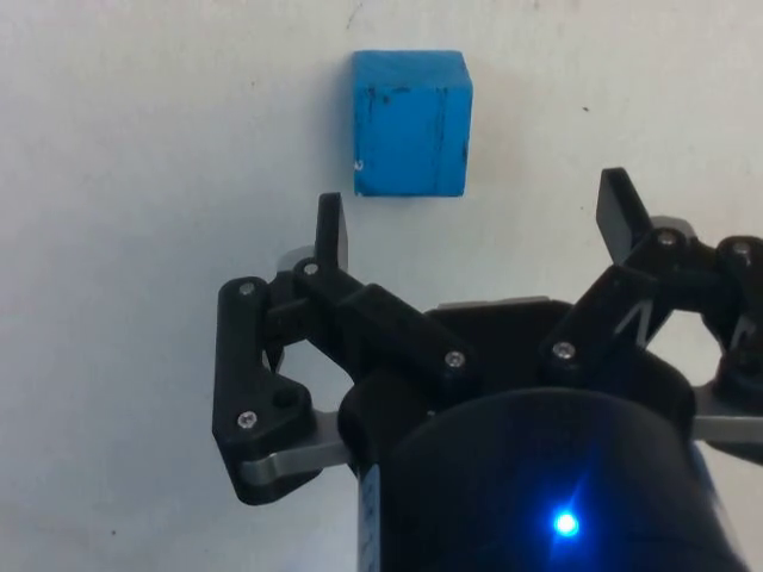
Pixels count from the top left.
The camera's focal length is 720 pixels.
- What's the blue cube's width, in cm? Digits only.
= 4.8
